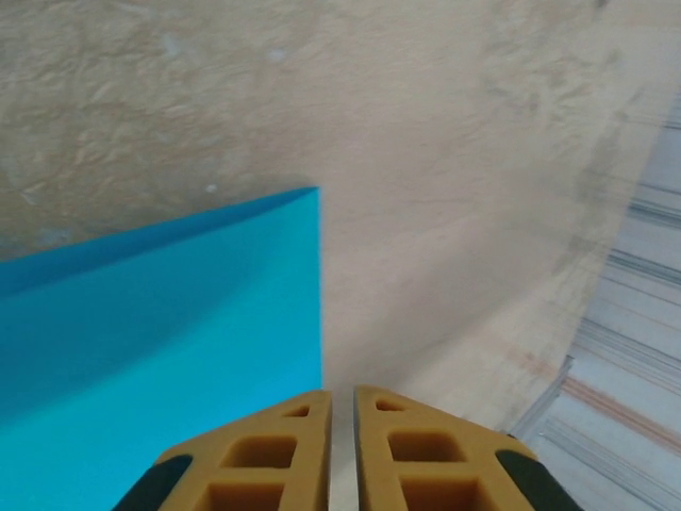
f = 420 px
From where the picture was taken, the paper at <160, 350> is about 0.11 m away.
Between the spot at pixel <618, 275> and the spot at pixel <36, 467>, the one closer to the camera is the spot at pixel <36, 467>.
Measured from the camera, the spot at pixel <438, 22> is 0.14 m away.
The distance between the camera and the spot at pixel <171, 413> comes out to 0.12 m.
In this image, the depth of the spot at pixel <133, 474> is roughly 0.12 m.
Comparing how far the spot at pixel <517, 400> and the spot at pixel <588, 439> are from the camera, the nearer is the spot at pixel <517, 400>.
